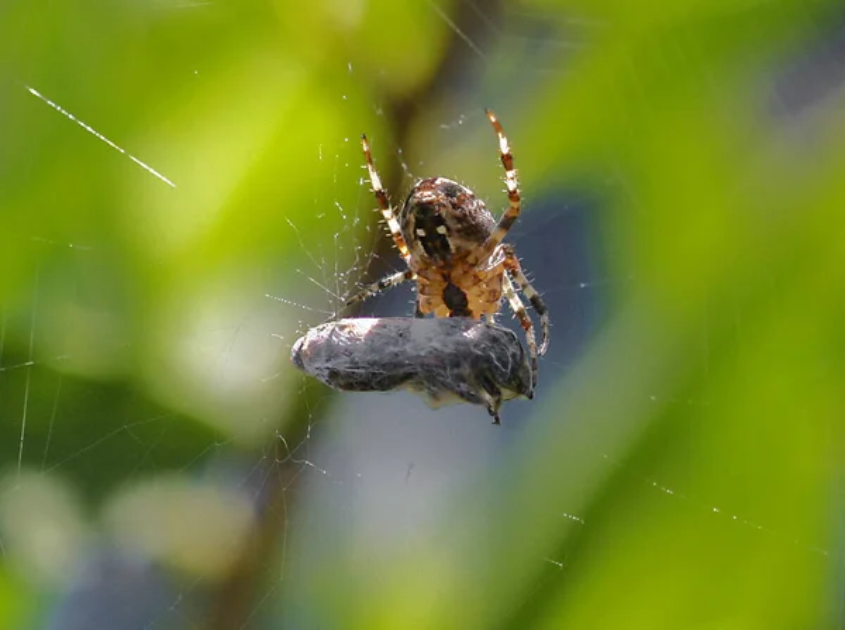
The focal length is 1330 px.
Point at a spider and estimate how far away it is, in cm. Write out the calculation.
Location: (459, 251)
Edge pixels: (364, 136), (535, 384)
Apparent span = sqrt((535 - 364)^2 + (384 - 136)^2) = 301 px
Actual span: about 2.4 cm
Depth = focal length * actual span / apparent span = 1330 * 2.4 / 301 = 10.6 cm
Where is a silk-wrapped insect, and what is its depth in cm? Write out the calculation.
Location: (420, 360)
Edge pixels: (293, 346), (530, 371)
Apparent span = sqrt((530 - 293)^2 + (371 - 346)^2) = 238 px
Actual span: about 1.4 cm
Depth = focal length * actual span / apparent span = 1330 * 1.4 / 238 = 7.8 cm
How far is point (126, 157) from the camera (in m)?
0.082
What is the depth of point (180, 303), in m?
0.083
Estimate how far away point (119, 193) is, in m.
0.083
